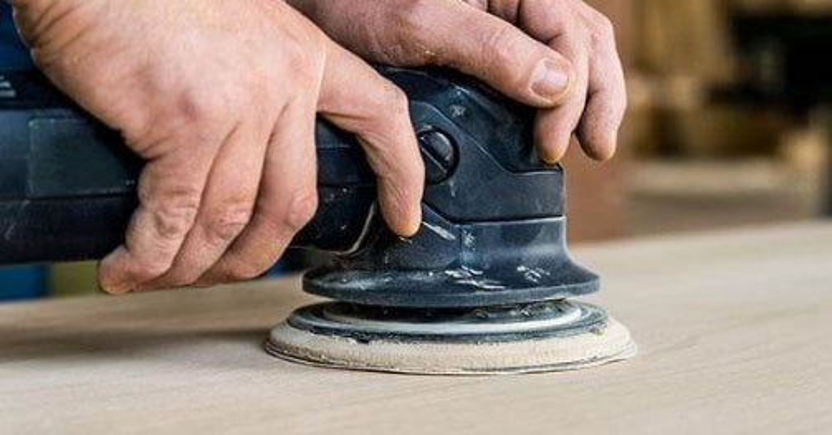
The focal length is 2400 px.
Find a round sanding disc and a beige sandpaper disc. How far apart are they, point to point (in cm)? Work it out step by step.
Round sanding disc: at (452, 338), depth ≈ 97.4 cm
Beige sandpaper disc: at (454, 354), depth ≈ 96.5 cm
Offset across the image ≈ 0.6 cm
Depth offset = 97.4 − 96.5 = 0.9 cm
Total distance = √(offset across the image² + depth offset²) = √(0.6² + 0.9²) = 1.1 cm
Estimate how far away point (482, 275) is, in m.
0.993
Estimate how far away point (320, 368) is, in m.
0.972
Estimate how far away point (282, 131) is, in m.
0.939
